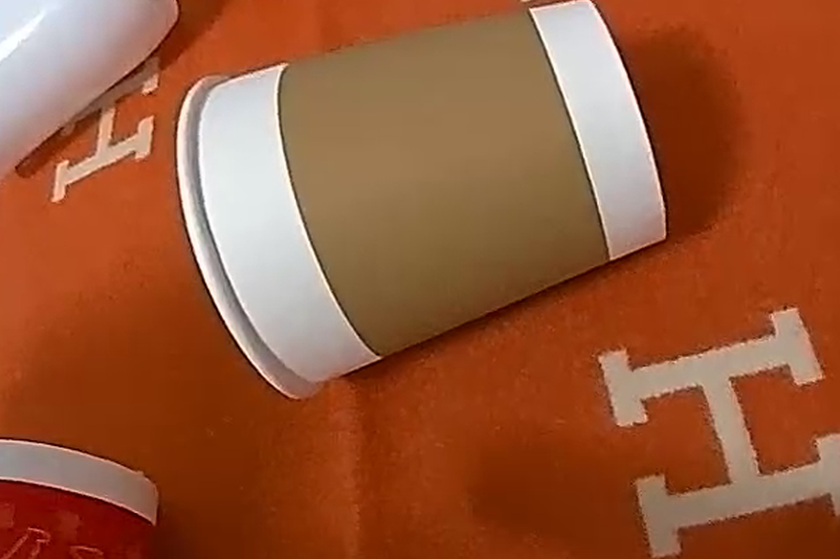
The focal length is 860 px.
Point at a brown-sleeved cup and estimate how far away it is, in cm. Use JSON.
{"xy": [380, 195], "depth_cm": 15.4}
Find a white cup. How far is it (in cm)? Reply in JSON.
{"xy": [69, 20], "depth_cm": 25.0}
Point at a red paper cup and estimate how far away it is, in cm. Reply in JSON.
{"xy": [38, 523], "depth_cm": 18.5}
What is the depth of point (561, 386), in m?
0.189
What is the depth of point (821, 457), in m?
0.159
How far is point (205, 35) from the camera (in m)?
0.278
